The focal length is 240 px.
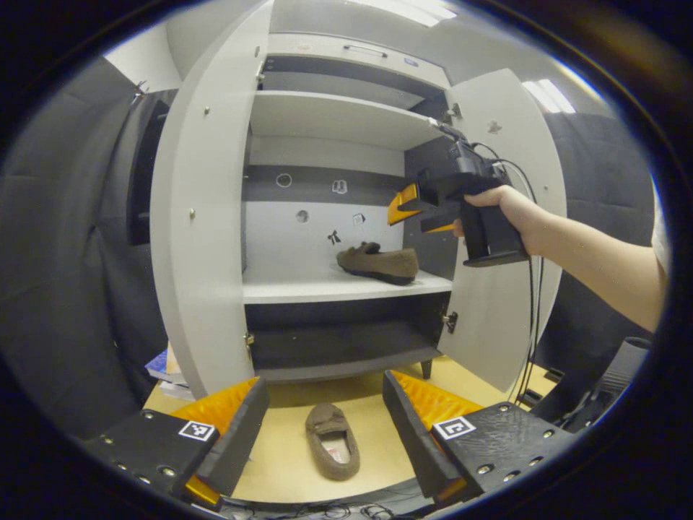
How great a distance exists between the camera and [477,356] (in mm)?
416

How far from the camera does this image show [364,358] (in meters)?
0.489

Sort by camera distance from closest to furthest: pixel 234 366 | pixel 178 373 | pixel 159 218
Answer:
pixel 159 218
pixel 234 366
pixel 178 373

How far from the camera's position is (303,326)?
0.640 meters

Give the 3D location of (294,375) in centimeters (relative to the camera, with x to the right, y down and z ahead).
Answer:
(-9.8, 26.7, 40.7)

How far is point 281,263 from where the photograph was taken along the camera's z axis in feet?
2.087

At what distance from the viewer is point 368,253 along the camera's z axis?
1.801 feet

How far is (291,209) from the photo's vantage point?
0.612 m

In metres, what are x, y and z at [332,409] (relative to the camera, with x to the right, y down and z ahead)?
(-0.018, 0.354, 0.389)

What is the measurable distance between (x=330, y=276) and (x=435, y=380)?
1.459 ft

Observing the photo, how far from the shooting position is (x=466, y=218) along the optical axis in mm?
241

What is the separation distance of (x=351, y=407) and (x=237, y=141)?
2.059 ft

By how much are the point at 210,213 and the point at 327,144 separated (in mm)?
548

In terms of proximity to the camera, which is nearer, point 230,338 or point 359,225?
point 230,338

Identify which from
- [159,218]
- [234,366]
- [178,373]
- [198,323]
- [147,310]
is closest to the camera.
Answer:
[159,218]

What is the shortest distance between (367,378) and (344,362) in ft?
0.511

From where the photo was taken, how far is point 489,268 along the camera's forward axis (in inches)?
16.71

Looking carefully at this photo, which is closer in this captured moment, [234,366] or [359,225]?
[234,366]

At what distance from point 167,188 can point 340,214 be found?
58.0 centimetres

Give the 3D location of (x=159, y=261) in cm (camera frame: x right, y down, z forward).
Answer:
(-10.9, 0.1, 10.3)

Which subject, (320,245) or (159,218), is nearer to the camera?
(159,218)

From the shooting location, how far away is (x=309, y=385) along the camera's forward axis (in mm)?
517

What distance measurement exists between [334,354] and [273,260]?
1.102 ft
